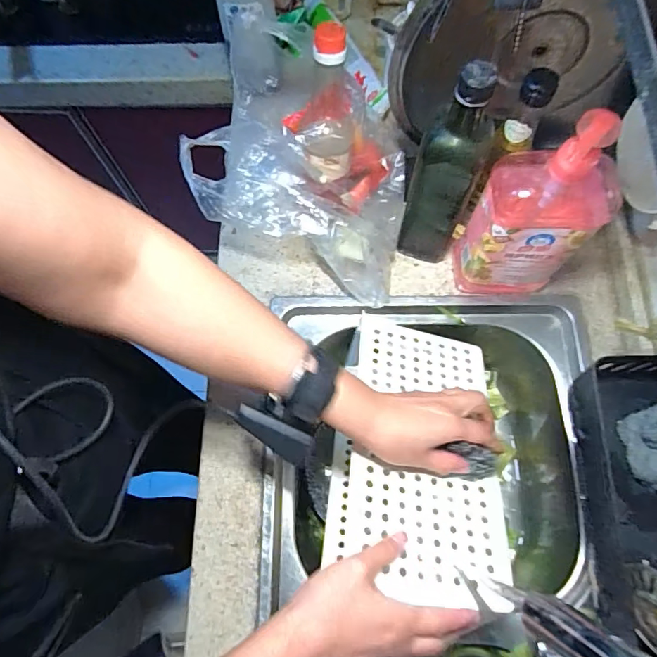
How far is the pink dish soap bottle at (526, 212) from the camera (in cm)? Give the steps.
Opposite edges: (455, 286), (621, 123)
Actual span ≈ 25.5 cm
Span in the image = √((621 − 455)² + (286 − 123)²) = 233 px
Focal length ≈ 480 px
Distance from the camera = focal length × actual span / span in the image = 480 × 25.5 / 233 = 52.5 cm
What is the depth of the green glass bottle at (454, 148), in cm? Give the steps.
Opposite edges: (496, 69), (405, 256)
Actual span ≈ 23.1 cm
Span in the image = √((496 − 405)² + (256 − 69)²) = 208 px
Distance from the camera = focal length × actual span / span in the image = 480 × 23.1 / 208 = 53.3 cm
